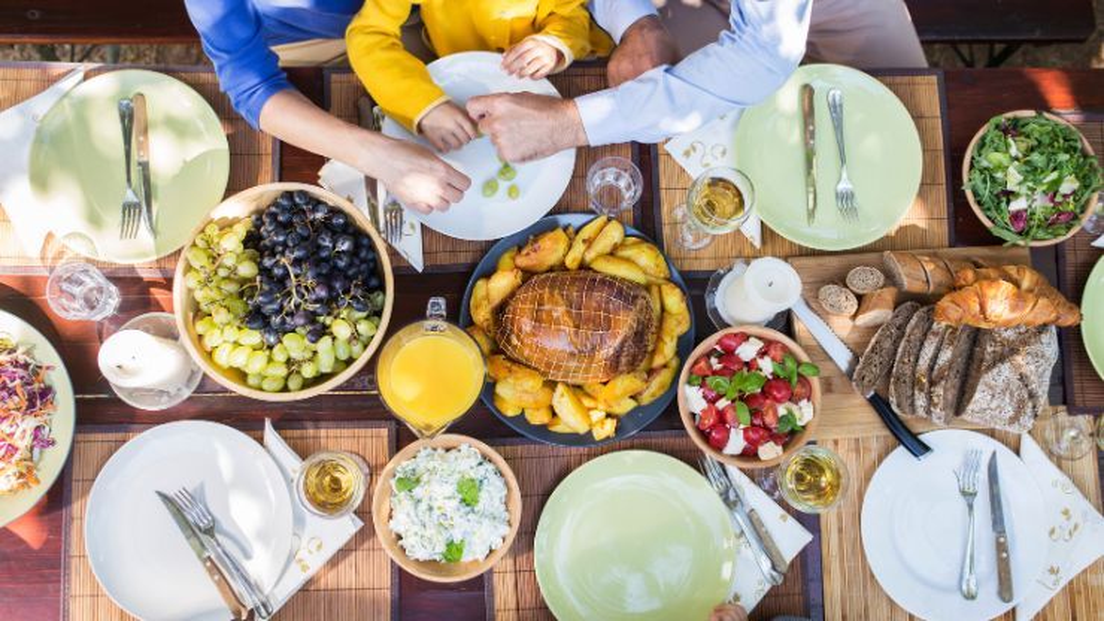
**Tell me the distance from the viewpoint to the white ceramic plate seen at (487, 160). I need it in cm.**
134.3 centimetres

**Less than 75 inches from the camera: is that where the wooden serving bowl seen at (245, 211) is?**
yep

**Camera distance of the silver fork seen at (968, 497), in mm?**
1331 millimetres

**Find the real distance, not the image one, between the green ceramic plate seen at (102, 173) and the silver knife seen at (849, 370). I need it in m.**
1.072 metres

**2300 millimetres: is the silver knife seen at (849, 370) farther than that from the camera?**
nope

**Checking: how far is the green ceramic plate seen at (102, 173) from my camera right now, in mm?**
1303 millimetres

